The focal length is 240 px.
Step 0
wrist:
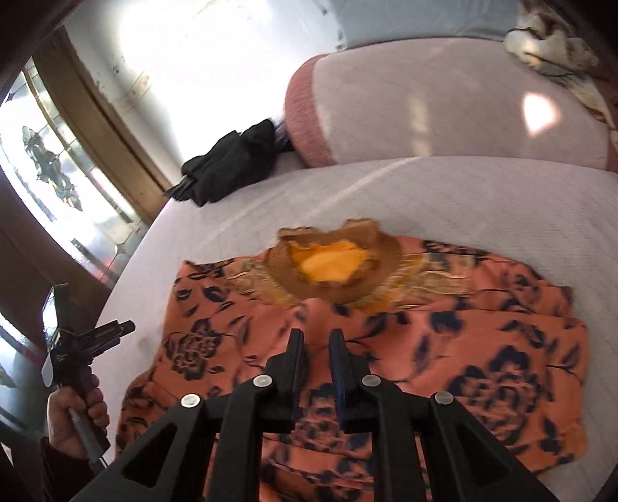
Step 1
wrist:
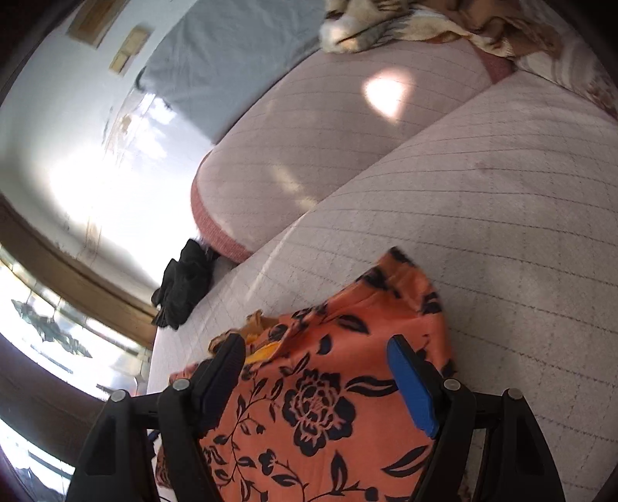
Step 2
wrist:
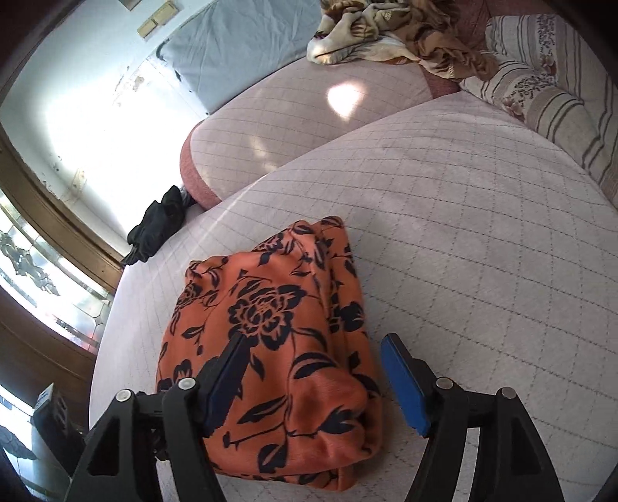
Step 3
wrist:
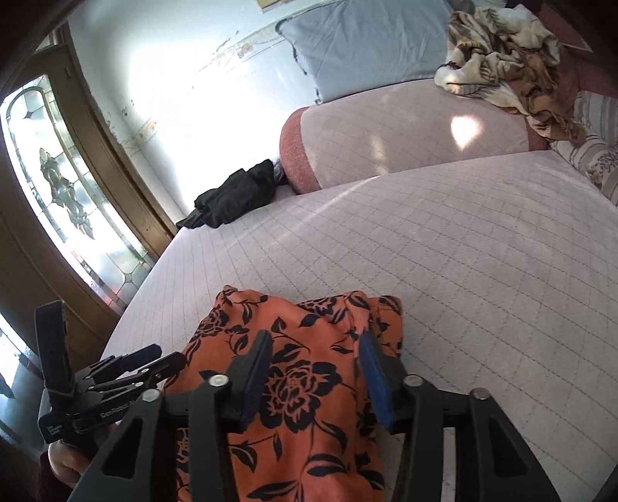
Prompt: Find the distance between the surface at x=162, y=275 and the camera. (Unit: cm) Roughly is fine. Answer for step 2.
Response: approximately 52 centimetres

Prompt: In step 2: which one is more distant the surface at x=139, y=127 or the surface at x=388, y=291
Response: the surface at x=139, y=127

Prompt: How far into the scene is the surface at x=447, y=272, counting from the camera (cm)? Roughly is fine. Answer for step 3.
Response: approximately 26 centimetres

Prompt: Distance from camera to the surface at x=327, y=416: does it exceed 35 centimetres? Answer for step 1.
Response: no

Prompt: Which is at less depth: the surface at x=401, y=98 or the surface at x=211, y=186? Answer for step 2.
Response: the surface at x=401, y=98

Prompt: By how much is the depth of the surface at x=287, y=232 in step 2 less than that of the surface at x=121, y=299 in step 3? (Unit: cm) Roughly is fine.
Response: 62 centimetres

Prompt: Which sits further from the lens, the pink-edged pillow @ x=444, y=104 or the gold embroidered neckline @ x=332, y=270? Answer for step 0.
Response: the pink-edged pillow

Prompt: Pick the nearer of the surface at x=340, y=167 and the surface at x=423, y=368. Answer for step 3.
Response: the surface at x=423, y=368

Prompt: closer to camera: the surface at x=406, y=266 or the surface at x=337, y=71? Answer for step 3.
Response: the surface at x=406, y=266

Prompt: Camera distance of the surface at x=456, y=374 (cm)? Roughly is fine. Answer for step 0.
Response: approximately 13 centimetres

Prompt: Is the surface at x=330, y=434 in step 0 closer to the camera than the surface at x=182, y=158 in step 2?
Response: yes

